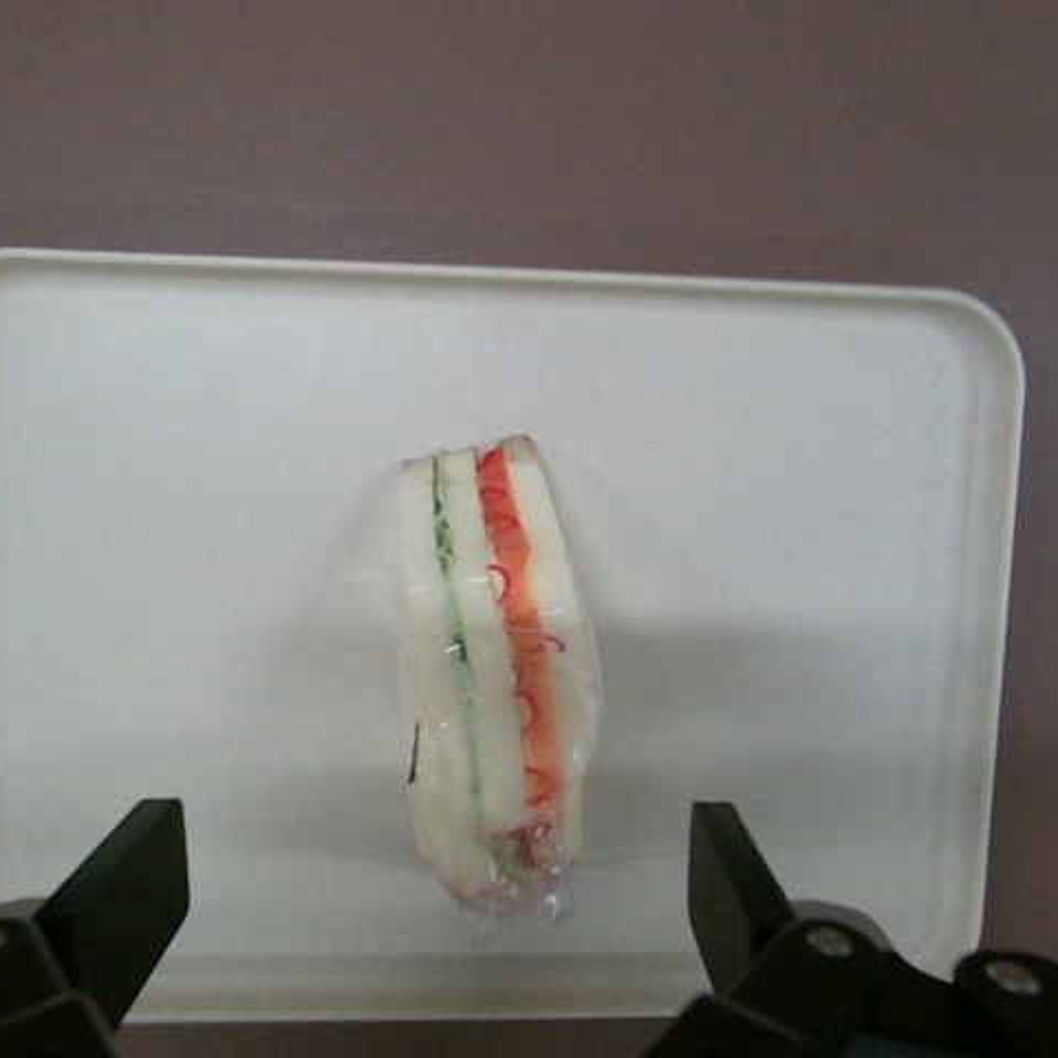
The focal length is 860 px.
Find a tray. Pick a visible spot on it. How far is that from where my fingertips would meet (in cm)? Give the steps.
Where the fingertips would meet: at (445, 814), depth ≈ 16.3 cm
Tray: at (162, 441), depth ≈ 29.2 cm
Ahead = object depth − fingertip depth = 29.2 − 16.3 = 12.9 cm
Right of the fingertips ≈ -10.7 cm
Down from the fingertips ≈ -8.6 cm
Distance = √(ahead² + right² + down²) = √(12.9² + (-10.7)² + (-8.6)²) = 18.8 cm
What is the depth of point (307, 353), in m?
0.293
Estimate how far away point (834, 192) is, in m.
0.300
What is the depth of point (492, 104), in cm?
29.1
